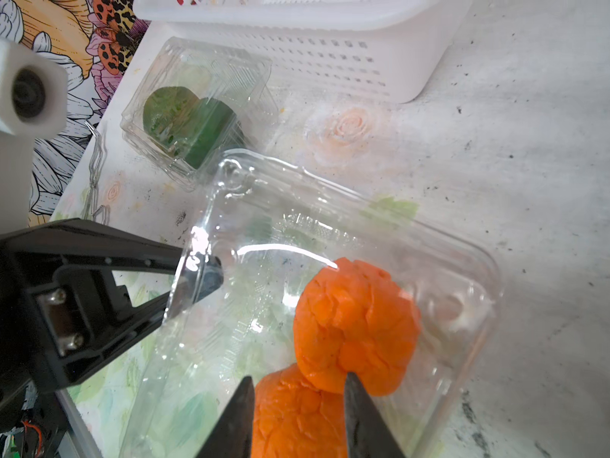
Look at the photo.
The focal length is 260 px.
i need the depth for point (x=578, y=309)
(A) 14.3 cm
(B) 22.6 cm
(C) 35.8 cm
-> (A) 14.3 cm
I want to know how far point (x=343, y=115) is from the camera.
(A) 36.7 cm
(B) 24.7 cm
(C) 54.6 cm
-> (B) 24.7 cm
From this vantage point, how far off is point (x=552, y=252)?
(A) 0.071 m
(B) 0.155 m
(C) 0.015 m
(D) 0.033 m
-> (B) 0.155 m
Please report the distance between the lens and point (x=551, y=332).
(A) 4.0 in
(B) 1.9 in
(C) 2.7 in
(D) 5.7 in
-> (D) 5.7 in
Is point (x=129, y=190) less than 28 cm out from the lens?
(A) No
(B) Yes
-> (A) No
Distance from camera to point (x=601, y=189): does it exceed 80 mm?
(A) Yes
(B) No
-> (A) Yes
